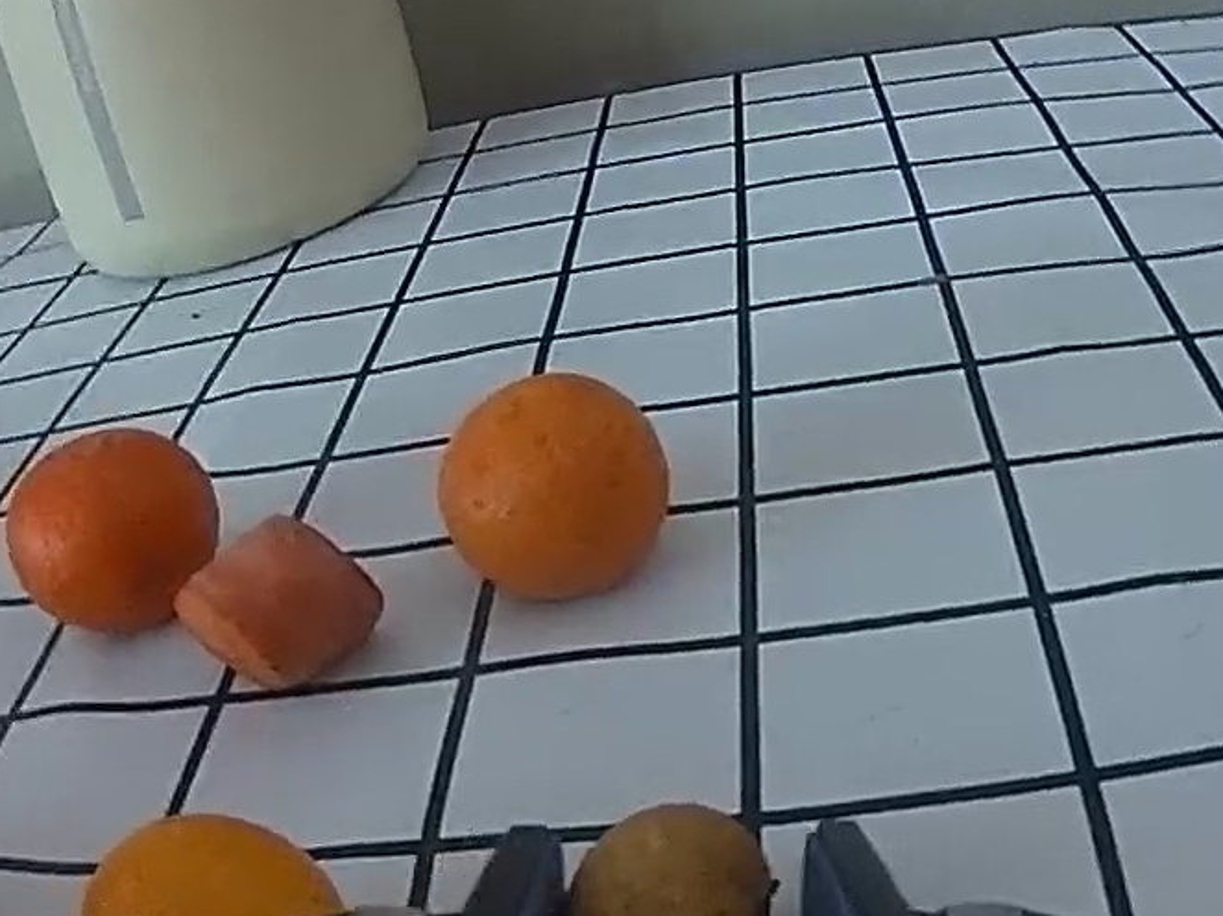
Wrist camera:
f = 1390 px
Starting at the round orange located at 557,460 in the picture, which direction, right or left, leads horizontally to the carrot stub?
Left

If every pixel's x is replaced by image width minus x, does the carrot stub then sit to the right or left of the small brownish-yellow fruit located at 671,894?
Right

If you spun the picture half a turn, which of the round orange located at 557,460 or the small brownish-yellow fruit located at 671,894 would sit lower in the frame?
The round orange

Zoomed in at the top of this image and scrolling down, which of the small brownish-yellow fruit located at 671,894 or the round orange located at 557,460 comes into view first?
The round orange

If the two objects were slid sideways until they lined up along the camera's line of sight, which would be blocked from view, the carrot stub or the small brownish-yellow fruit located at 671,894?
The carrot stub

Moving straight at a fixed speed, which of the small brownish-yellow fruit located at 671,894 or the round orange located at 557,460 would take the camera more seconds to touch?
The round orange

